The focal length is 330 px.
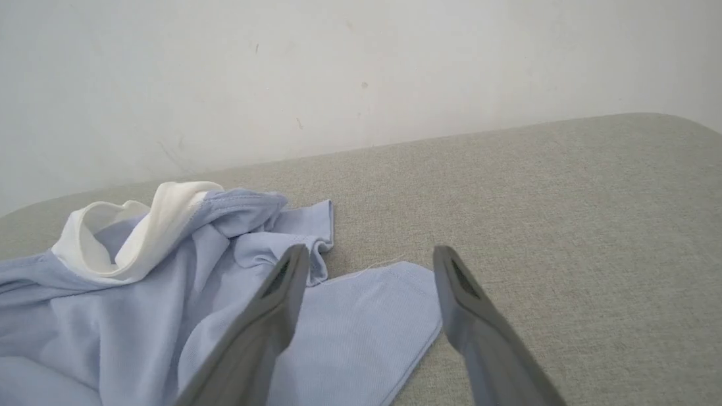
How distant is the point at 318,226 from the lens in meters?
0.293

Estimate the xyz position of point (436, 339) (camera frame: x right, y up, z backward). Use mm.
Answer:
(47, -84, -196)

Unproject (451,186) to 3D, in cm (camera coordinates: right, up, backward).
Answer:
(9.0, 1.6, -32.1)

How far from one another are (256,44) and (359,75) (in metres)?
0.156

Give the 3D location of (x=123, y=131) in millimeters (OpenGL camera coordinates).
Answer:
(-422, 128, -587)

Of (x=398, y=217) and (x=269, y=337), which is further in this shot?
(x=398, y=217)

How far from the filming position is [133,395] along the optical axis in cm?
18.5

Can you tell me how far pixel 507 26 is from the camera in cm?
45.9

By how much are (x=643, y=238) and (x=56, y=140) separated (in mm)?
868

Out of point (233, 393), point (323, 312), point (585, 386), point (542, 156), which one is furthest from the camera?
point (542, 156)

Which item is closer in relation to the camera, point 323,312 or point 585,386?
point 585,386

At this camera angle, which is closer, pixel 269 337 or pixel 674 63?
pixel 269 337

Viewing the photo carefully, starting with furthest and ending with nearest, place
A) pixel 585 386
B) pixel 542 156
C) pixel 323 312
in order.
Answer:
1. pixel 542 156
2. pixel 323 312
3. pixel 585 386

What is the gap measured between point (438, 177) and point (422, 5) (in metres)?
0.267

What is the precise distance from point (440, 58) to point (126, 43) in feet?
1.536

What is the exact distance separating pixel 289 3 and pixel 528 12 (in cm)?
33.3

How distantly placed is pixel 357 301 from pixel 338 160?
23.8cm

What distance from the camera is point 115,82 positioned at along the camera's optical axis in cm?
52.7

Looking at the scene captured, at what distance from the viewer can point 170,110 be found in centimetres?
55.7

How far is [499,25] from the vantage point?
0.459 meters

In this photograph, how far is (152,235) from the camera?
23.4cm

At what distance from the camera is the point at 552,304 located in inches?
7.82

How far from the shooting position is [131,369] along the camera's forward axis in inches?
7.82
